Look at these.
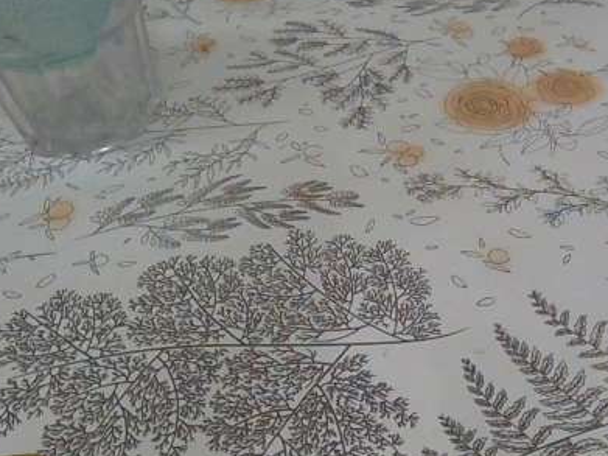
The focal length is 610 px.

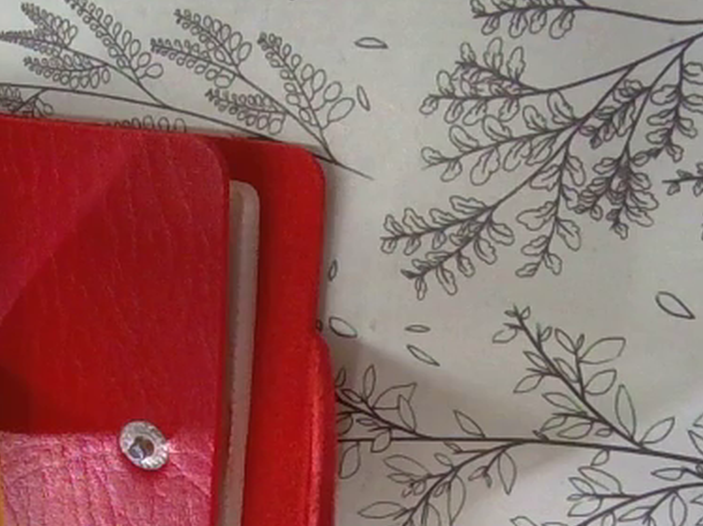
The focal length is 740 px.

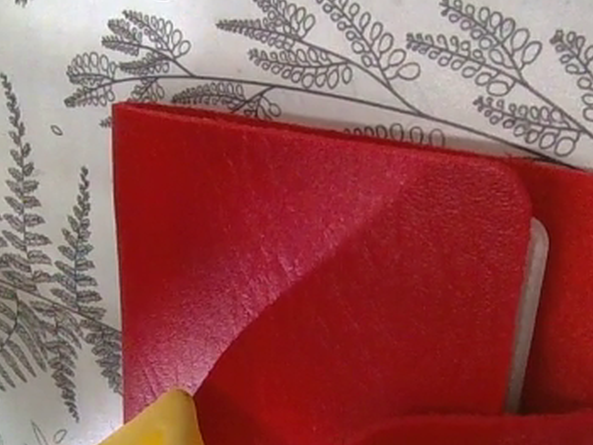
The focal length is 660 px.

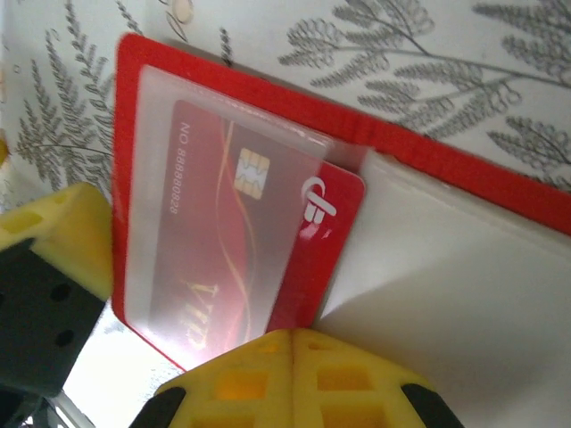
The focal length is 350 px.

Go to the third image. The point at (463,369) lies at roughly 88 millimetres from the camera.
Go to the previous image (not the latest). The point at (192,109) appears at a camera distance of 114 millimetres.
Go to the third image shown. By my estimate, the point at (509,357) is 85 millimetres from the camera.
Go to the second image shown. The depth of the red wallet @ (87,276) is 121 millimetres.
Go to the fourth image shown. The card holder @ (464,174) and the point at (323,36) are 42 millimetres apart.
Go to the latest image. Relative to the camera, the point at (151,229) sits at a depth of 113 millimetres.
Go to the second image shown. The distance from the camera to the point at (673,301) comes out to 105 millimetres.
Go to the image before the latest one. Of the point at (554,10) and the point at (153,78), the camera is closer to the point at (554,10).
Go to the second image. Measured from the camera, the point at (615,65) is 103 millimetres away.
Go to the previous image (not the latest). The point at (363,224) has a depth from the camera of 91 millimetres.
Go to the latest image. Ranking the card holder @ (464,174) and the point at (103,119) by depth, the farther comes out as the point at (103,119).
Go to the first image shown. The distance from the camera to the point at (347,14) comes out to 348 millimetres.
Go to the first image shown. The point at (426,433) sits 174 millimetres from the camera.
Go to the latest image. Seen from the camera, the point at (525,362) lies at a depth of 70 millimetres.
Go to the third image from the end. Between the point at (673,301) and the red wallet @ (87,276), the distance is 91 millimetres.
